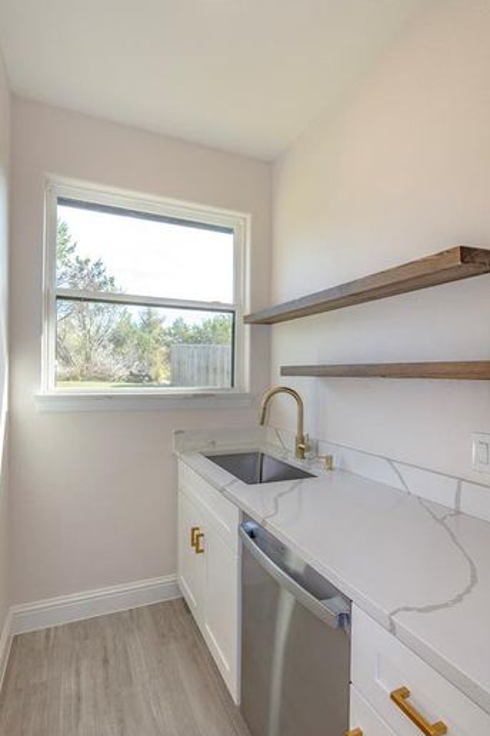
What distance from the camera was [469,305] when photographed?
124 cm

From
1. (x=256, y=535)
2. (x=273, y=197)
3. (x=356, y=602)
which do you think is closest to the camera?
(x=356, y=602)

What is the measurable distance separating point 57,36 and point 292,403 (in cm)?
191

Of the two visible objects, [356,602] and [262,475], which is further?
[262,475]

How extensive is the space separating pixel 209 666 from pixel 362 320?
1.64m

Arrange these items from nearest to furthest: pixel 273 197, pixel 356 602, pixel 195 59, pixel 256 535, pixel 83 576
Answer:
pixel 356 602 → pixel 256 535 → pixel 195 59 → pixel 83 576 → pixel 273 197

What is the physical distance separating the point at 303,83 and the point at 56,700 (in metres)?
2.79

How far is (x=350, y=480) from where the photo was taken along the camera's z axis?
5.13 ft

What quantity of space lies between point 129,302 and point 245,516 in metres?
1.34

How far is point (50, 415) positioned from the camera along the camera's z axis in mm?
1913

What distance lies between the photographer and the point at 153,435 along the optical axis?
2121mm

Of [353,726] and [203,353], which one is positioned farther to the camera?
[203,353]

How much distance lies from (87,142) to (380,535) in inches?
87.1

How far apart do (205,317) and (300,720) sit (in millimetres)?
1856

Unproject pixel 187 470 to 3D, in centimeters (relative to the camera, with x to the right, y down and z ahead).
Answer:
(-29, 53, 196)

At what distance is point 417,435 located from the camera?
4.56ft

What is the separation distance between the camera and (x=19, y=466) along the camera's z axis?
1.85 metres

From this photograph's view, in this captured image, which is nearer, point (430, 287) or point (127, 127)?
point (430, 287)

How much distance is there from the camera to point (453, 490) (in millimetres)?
1243

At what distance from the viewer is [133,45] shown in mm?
1588

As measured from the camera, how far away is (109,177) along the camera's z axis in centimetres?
205

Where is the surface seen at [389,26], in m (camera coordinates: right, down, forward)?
(0.54, -1.29, 1.51)

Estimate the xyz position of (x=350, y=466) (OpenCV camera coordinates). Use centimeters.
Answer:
(46, 43, 169)
